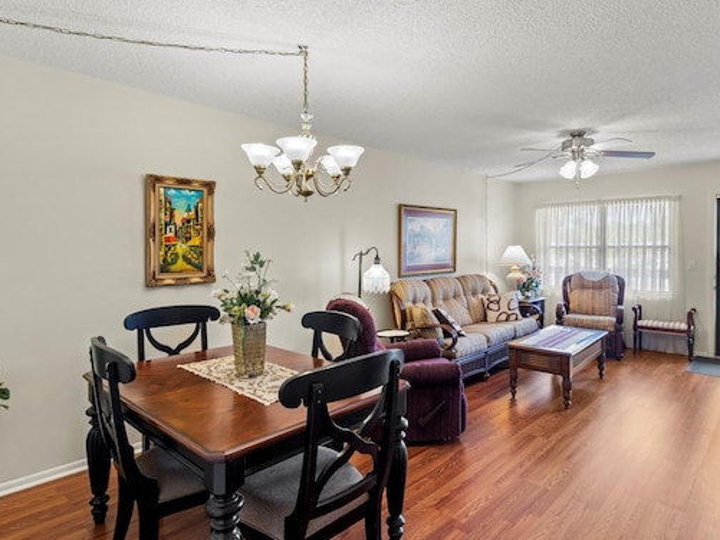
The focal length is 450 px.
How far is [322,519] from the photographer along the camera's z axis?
1685mm

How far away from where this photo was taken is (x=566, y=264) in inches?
263

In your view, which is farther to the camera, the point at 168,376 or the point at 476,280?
the point at 476,280

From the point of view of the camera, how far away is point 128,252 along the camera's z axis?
3.18 metres

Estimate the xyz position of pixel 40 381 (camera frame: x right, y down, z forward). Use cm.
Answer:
(-192, 68, 287)

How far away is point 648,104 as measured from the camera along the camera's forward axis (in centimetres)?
322

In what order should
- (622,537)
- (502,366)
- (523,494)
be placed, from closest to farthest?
1. (622,537)
2. (523,494)
3. (502,366)

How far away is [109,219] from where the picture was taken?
10.2ft

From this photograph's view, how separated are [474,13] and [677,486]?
285cm

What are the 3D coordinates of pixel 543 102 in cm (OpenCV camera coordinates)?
(135, -122, 325)

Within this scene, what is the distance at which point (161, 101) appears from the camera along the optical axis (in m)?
3.32

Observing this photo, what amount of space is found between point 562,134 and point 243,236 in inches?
117

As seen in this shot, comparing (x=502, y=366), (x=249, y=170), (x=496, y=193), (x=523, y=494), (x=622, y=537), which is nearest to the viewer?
(x=622, y=537)

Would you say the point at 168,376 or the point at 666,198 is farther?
the point at 666,198

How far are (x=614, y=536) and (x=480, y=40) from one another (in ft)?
8.49

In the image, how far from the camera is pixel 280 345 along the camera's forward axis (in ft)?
13.2

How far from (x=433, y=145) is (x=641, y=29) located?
2.65 m

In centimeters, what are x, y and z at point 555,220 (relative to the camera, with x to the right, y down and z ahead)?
(301, -76, 679)

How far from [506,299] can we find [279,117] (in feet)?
11.5

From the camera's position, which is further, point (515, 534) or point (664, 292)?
point (664, 292)

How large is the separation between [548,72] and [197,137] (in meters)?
2.50

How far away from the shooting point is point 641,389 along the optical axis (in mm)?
4315

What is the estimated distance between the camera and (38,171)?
9.30ft
